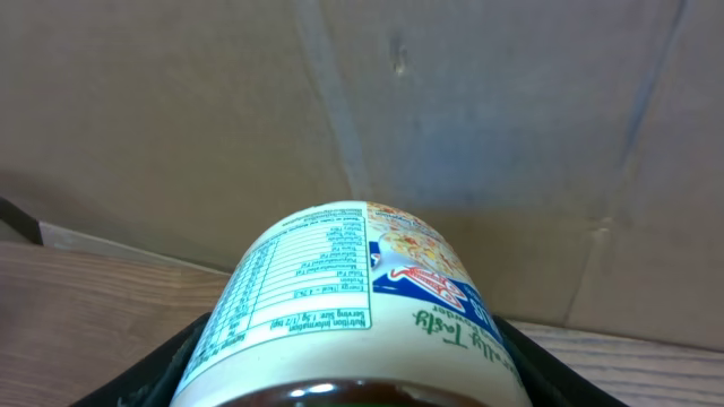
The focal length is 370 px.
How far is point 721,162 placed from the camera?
0.503 feet

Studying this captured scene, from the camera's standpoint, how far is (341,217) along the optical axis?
0.298 ft

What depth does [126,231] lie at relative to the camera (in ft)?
1.467

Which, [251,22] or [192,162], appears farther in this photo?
[192,162]

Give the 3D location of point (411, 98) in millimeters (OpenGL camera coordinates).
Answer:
(25, 50, -177)

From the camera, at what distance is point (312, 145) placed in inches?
8.78

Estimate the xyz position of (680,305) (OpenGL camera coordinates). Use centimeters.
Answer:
(19.8, -6.4, -22.4)

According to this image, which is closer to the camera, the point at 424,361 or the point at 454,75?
the point at 424,361

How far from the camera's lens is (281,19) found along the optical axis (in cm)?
16.7

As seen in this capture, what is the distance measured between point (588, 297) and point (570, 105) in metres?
0.154

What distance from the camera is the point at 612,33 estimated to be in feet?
0.425

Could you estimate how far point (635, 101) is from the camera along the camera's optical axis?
14.5 cm

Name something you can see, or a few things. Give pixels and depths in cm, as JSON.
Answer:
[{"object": "cream round jar", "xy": [352, 300], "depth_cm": 6.6}]

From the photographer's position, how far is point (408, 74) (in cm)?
16.7

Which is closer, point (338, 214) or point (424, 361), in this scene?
point (424, 361)

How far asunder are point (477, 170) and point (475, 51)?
6.6cm

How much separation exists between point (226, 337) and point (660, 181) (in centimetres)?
19.5

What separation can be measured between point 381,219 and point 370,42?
0.102m
